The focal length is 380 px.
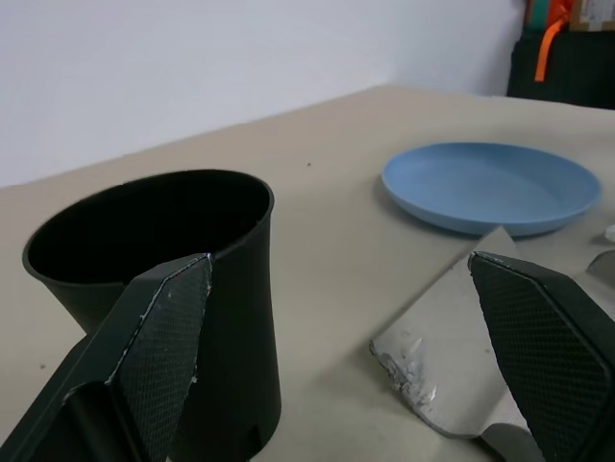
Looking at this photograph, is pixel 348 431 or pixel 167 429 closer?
pixel 167 429

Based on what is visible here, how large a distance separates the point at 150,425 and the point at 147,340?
0.01m

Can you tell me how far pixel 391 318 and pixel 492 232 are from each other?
0.11 meters

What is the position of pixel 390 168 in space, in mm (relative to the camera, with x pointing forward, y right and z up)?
(411, 90, 70)

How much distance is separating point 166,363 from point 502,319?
0.07m

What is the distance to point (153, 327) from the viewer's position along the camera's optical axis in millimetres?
67

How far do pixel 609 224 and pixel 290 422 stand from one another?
30.4 centimetres

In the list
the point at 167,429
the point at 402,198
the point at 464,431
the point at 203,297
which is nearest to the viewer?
the point at 167,429

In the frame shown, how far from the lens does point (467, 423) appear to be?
0.17 m

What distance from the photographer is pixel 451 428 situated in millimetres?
174

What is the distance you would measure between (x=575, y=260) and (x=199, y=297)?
0.29 metres

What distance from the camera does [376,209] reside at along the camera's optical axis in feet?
1.23

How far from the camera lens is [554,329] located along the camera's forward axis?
6.8 cm

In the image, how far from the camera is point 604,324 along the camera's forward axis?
6.4 centimetres

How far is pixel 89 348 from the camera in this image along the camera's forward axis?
60 mm

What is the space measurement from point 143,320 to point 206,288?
34 millimetres

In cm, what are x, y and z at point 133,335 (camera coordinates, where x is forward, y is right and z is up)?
(6.1, -2.9, -1.7)

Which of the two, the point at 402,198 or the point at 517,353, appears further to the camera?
the point at 402,198

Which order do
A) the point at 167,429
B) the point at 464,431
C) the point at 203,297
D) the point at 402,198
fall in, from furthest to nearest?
the point at 402,198 → the point at 464,431 → the point at 203,297 → the point at 167,429

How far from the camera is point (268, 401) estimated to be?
18.0 cm

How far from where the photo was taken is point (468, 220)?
304 millimetres

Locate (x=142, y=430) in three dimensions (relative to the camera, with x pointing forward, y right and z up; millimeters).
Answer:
(62, -28, -33)
